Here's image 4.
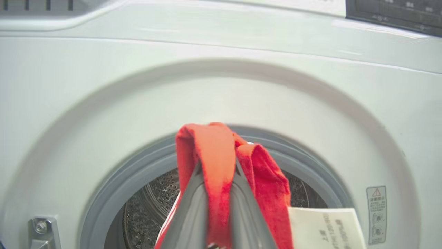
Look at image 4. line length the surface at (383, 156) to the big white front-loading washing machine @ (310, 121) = 0.09 meters
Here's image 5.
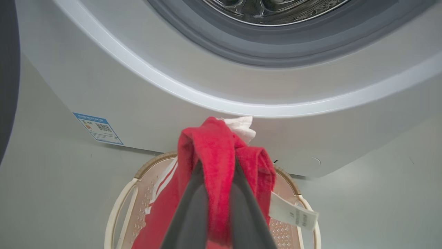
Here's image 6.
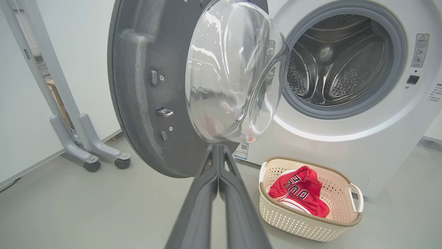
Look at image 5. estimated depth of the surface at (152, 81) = 0.24 meters
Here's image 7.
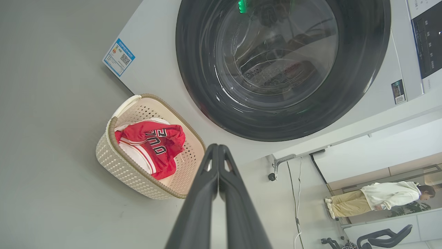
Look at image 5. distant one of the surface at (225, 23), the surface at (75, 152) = the surface at (75, 152)
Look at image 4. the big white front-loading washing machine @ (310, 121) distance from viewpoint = 0.16 meters
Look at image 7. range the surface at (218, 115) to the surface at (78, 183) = 0.37 meters
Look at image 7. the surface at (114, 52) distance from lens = 0.48 meters
